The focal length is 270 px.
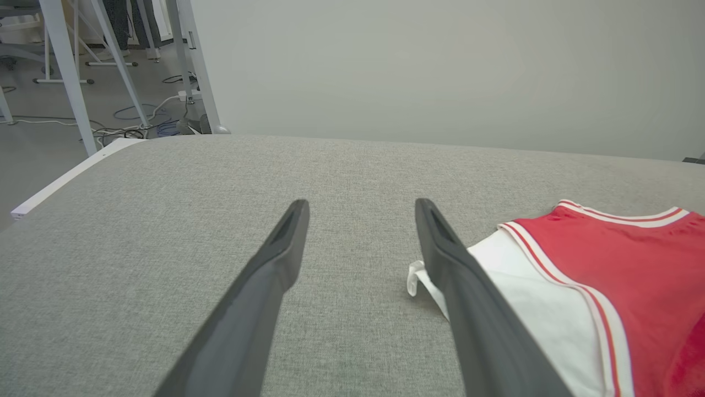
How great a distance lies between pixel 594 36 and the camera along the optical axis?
0.476 metres

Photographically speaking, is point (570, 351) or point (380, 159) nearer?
point (570, 351)

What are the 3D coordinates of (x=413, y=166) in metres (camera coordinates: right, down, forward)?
(0.078, -0.030, 0.335)

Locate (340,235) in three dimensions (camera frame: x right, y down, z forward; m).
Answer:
(-0.010, 0.040, 0.233)

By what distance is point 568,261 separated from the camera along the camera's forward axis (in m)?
0.215

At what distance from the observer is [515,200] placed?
284 mm

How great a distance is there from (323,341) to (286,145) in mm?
277

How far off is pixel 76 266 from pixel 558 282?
1.236 feet

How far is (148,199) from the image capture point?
10.67 inches

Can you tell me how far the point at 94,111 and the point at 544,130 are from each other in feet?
6.355

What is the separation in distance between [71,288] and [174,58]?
2.654 meters

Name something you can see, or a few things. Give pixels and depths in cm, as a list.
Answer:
- plain pale wall (441,66): 54.1 cm

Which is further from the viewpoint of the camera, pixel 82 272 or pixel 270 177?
pixel 270 177

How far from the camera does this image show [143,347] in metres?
0.159

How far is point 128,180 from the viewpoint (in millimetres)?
301

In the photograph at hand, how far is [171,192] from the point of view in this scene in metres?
0.279

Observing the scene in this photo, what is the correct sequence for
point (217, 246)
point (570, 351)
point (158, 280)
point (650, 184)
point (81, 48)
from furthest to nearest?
point (81, 48) > point (650, 184) > point (217, 246) > point (158, 280) > point (570, 351)

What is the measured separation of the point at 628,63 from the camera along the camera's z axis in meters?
0.496
